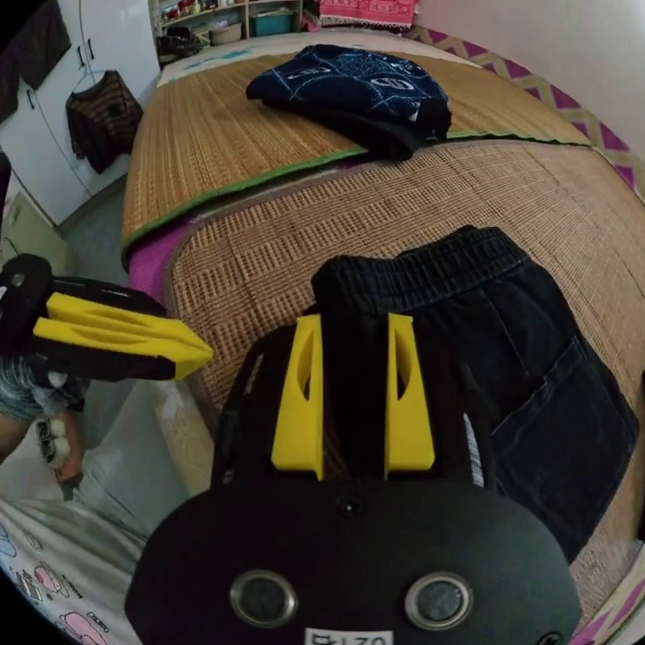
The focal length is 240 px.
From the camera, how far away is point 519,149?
38.9 centimetres

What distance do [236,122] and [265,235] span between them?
0.329 metres

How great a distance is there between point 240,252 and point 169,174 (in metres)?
0.242

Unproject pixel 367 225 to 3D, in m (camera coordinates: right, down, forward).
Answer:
(0.051, -0.115, 0.275)

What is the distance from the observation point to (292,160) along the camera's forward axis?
0.319m

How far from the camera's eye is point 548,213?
30.3 cm

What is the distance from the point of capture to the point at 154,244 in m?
0.281

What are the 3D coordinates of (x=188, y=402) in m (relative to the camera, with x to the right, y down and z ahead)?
(-0.131, 0.076, 0.214)

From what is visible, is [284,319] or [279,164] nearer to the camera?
[284,319]

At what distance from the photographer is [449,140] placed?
1.189 ft

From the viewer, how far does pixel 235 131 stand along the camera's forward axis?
1.189 ft

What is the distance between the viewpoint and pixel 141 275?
0.267 meters

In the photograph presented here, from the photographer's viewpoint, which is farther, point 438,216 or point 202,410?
point 438,216

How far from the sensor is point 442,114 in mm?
318

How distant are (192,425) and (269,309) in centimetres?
13.4

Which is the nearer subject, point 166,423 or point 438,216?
point 166,423

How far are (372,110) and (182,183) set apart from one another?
32.1cm

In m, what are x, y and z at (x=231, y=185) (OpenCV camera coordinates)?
(-0.130, -0.184, 0.298)

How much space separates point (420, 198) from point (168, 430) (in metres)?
0.406

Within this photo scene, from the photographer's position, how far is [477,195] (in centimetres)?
30.5

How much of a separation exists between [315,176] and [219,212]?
139 millimetres
